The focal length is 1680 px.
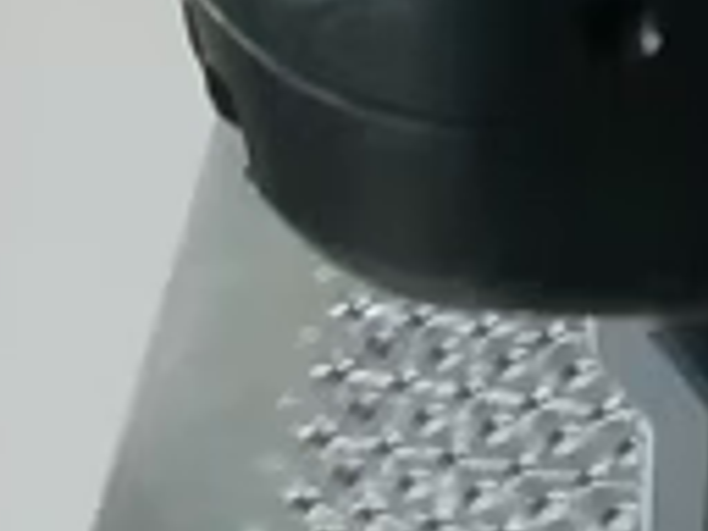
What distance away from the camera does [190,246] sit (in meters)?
0.53

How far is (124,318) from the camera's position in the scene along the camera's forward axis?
53.0 centimetres

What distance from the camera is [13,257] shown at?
55.4 centimetres

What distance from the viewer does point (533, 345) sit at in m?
0.48

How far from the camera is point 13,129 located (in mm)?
577

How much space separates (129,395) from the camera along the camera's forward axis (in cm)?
51.7

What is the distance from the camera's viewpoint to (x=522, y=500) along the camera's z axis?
458 mm
